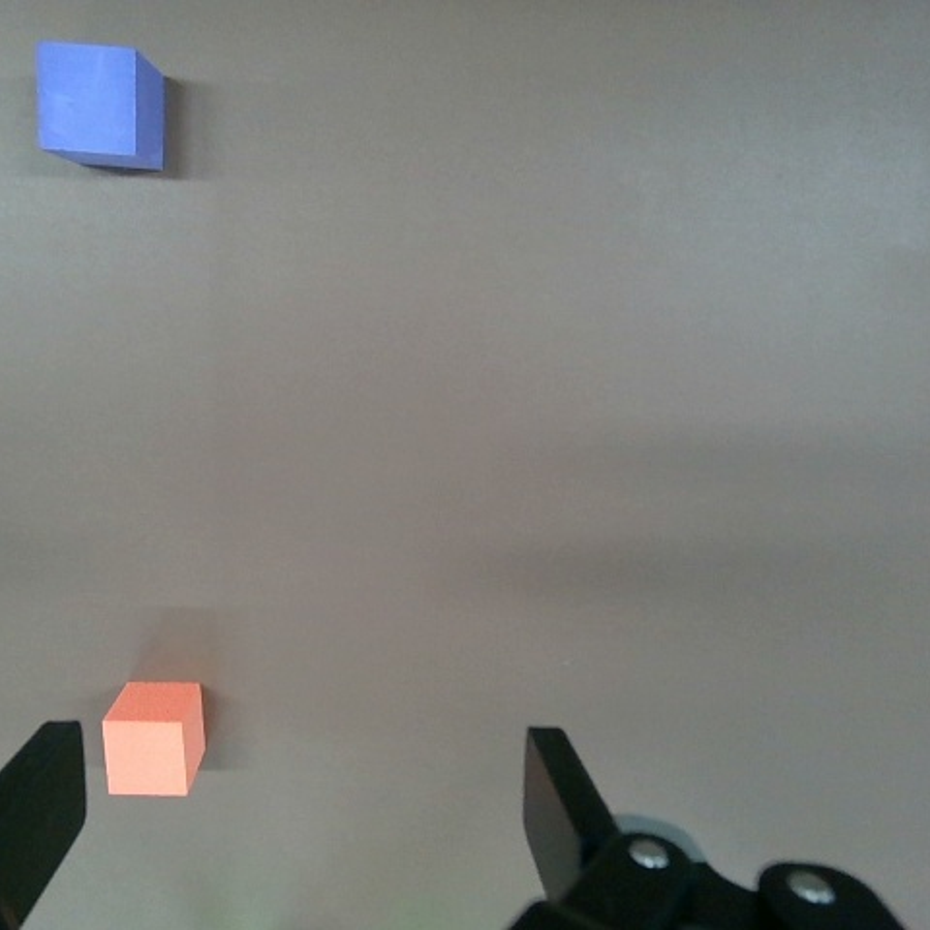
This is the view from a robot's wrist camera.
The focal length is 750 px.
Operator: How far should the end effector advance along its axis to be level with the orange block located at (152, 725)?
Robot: That'd be 37.2 centimetres.
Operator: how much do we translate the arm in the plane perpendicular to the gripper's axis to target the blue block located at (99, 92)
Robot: Move the gripper 14.3 centimetres left and 25.1 centimetres up.
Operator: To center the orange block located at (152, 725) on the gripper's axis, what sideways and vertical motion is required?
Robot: To line the gripper up with the orange block located at (152, 725) in its own frame, it should move 14.0 centimetres left and 17.5 centimetres down.
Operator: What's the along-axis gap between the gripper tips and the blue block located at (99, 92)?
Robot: About 31.5 centimetres.
